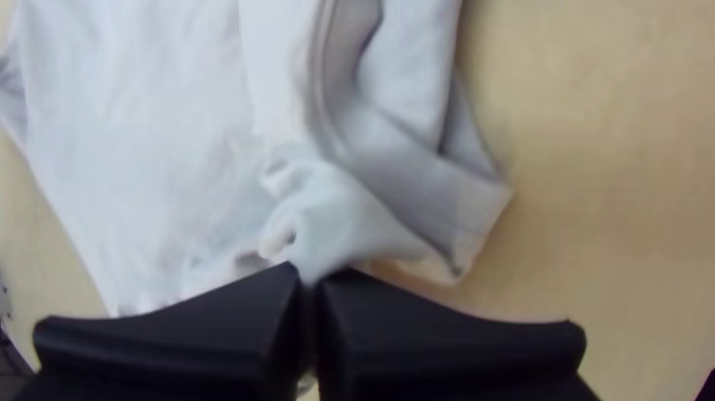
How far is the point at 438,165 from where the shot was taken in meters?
0.13

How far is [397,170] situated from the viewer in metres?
0.14

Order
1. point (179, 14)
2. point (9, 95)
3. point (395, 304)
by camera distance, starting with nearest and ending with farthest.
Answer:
point (395, 304) < point (179, 14) < point (9, 95)

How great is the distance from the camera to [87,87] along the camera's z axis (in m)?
0.21

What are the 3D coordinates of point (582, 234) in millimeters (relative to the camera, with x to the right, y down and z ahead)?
(89, 15, 134)

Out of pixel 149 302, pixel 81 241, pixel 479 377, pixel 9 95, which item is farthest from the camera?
pixel 9 95

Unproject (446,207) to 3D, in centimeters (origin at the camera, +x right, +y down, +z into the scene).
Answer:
(3.2, 0.3, 13.6)

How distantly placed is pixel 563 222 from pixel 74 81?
0.31 m

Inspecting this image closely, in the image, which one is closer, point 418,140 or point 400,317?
point 400,317

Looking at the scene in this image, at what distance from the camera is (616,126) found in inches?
4.93

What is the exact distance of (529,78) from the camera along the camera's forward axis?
0.14 metres

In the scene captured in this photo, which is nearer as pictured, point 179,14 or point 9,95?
point 179,14

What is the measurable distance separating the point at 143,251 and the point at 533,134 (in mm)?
215

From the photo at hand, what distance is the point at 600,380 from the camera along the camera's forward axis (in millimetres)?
133

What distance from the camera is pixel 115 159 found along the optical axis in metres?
0.21

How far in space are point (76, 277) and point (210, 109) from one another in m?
0.21

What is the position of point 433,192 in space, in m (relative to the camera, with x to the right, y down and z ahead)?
(0.027, -0.003, 0.135)

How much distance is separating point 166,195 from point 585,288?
209 mm

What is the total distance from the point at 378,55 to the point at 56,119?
0.852 feet

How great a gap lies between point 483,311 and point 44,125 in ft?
1.10

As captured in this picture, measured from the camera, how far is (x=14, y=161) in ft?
0.96

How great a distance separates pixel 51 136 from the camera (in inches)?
9.23

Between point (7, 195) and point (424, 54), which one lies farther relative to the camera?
point (7, 195)
